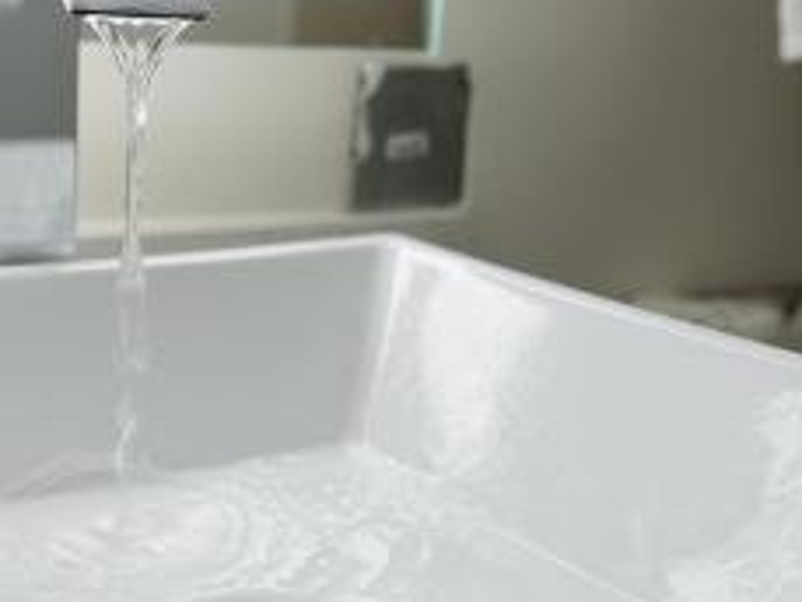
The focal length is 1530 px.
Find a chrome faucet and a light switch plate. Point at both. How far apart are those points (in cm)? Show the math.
Chrome faucet: pixel (47, 36), depth ~ 80.7 cm
Light switch plate: pixel (411, 134), depth ~ 108.1 cm
Offset across the image ~ 23.1 cm
Depth offset = 108.1 - 80.7 = 27.4 cm
Distance = sqrt(offset across the image**2 + depth offset**2) = sqrt(23.1**2 + 27.4**2) = 35.8 cm
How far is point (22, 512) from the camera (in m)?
0.808
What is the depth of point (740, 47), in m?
1.273
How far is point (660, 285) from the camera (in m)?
1.268
